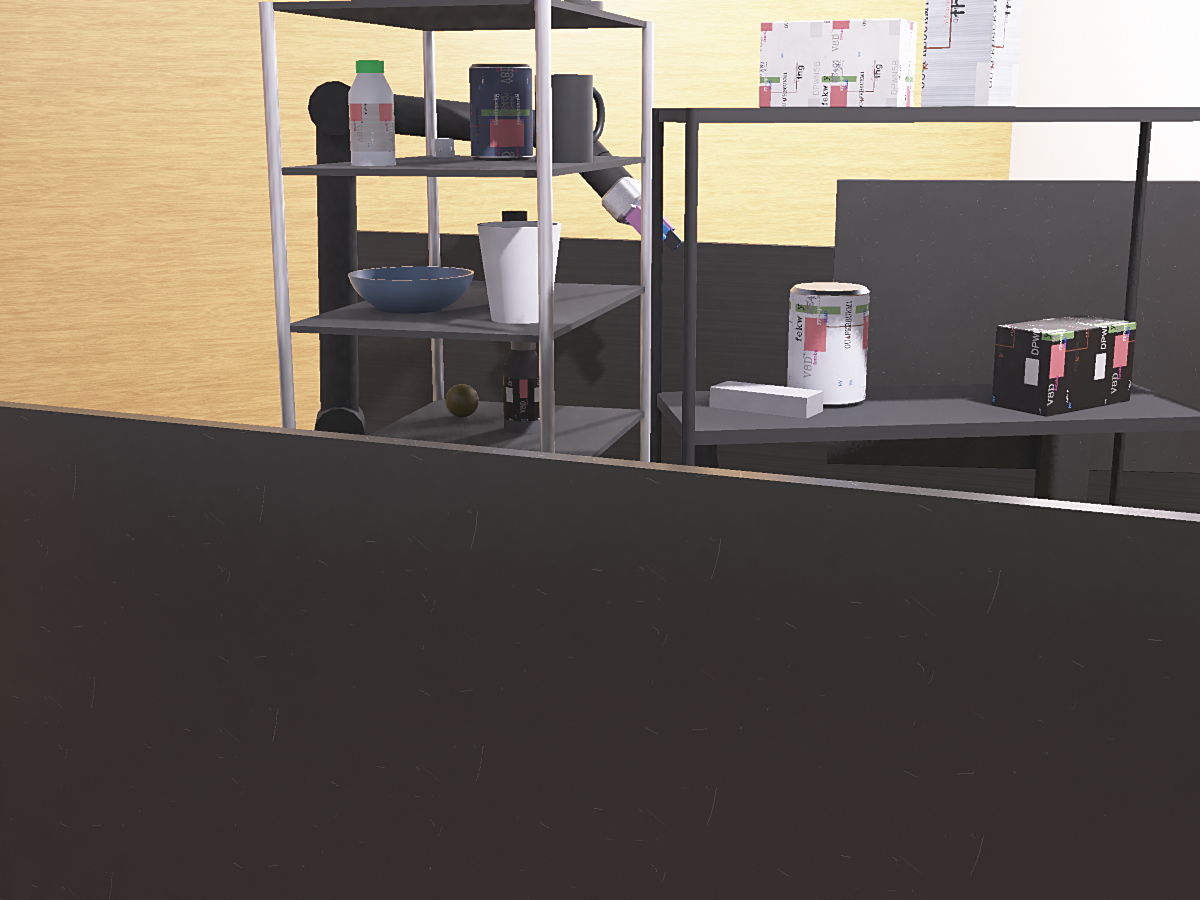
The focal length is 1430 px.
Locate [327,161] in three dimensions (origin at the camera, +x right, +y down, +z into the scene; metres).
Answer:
(-0.365, -0.386, 1.922)

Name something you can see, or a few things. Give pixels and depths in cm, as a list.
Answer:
- ball (462, 400): 183.0 cm
- box (837, 63): 124.7 cm

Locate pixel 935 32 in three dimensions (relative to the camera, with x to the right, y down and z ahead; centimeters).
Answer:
(30.0, -37.3, 128.1)

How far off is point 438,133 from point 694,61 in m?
2.708

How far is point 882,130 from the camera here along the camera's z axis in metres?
4.879

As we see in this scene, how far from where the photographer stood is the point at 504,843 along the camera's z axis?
124.8cm

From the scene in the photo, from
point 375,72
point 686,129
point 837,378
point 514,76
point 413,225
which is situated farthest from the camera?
point 413,225

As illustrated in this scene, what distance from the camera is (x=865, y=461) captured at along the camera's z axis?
1.710 meters

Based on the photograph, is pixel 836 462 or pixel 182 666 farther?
pixel 836 462

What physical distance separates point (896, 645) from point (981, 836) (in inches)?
6.26

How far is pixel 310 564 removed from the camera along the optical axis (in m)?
1.263

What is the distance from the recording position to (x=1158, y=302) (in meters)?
1.627

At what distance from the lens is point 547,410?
1.460m

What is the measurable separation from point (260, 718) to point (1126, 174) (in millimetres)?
4059

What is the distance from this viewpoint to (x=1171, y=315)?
5.344 ft

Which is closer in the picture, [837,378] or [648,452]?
[837,378]

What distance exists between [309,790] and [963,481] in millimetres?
1226

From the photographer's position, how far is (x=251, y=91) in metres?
3.967
